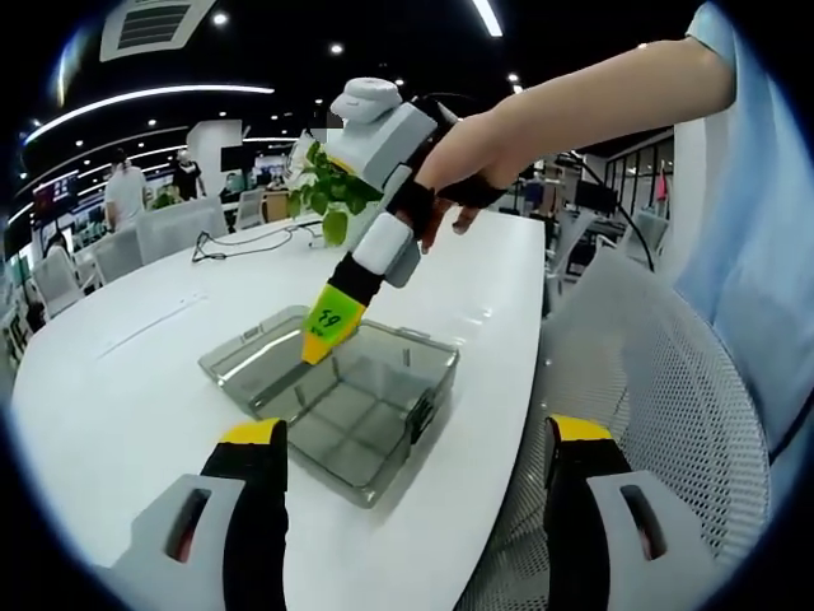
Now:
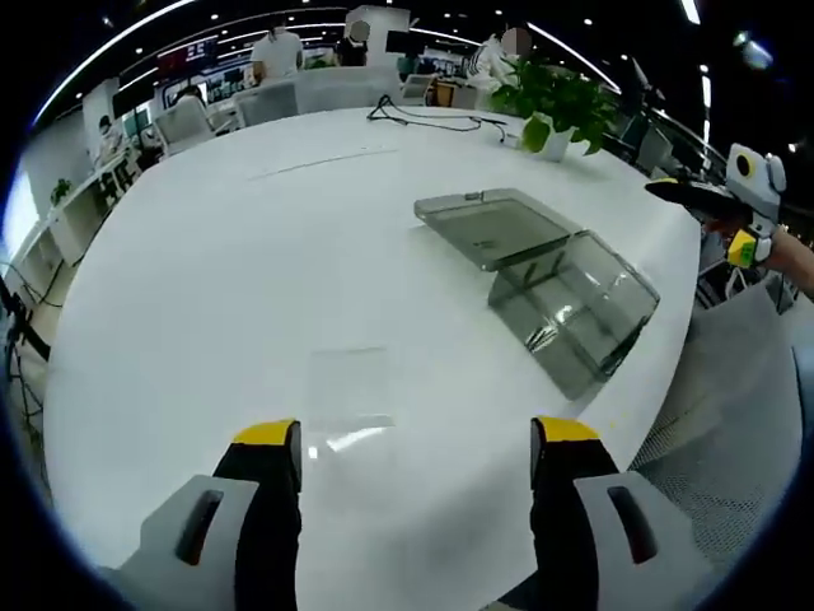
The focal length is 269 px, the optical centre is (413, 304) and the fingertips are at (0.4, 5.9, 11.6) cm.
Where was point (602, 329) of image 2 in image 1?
[401, 413]
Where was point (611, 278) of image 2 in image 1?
[400, 356]
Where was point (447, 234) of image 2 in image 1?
[226, 385]
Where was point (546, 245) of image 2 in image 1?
[299, 367]
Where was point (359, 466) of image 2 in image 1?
out of view
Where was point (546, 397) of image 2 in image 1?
[341, 509]
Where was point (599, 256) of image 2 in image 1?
[381, 340]
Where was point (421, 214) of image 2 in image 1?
[207, 370]
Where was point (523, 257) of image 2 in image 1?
[278, 389]
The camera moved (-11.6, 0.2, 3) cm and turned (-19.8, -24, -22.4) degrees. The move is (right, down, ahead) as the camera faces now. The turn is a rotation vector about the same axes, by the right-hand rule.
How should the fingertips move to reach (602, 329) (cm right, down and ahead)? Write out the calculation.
Match in image 1: (401, 413)
Lens distortion: too large to triangulate
Depth by eye ≈ 21.4 cm
Right of the camera ≈ 18.4 cm
Down from the camera ≈ 2.4 cm
Offset = (right, down, depth) - fingertips = (18.4, 2.4, 21.4) - (0.4, 5.9, 11.6) = (18.0, -3.5, 9.8) cm
Between the fingers? no
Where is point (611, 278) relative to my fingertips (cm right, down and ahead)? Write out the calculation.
Match in image 1: (400, 356)
Lens distortion: too large to triangulate
Depth by eye ≈ 23.6 cm
Right of the camera ≈ 21.7 cm
Down from the camera ≈ -2.9 cm
Offset = (right, down, depth) - fingertips = (21.7, -2.9, 23.6) - (0.4, 5.9, 11.6) = (21.3, -8.8, 12.0) cm
Between the fingers? no
